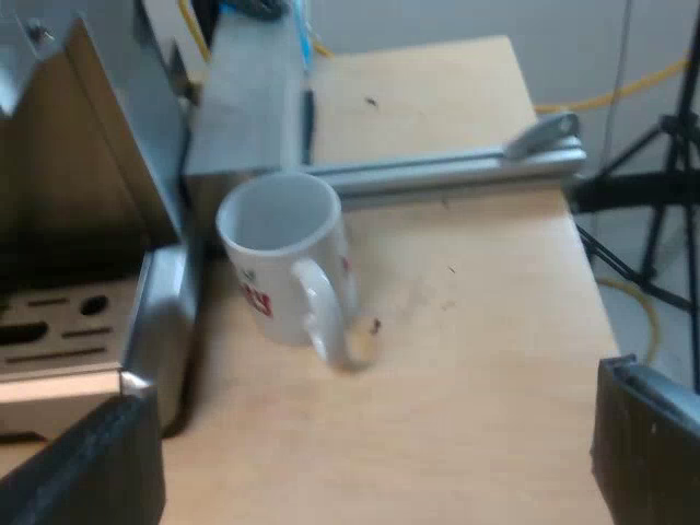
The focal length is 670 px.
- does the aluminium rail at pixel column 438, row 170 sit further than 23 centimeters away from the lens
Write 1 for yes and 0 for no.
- 1
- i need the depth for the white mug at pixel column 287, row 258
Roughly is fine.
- 42 centimeters
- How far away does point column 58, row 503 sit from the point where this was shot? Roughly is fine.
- 8 centimeters
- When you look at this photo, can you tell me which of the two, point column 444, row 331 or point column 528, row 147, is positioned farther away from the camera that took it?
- Point column 528, row 147
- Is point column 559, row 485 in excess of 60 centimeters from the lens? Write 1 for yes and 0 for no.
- 0
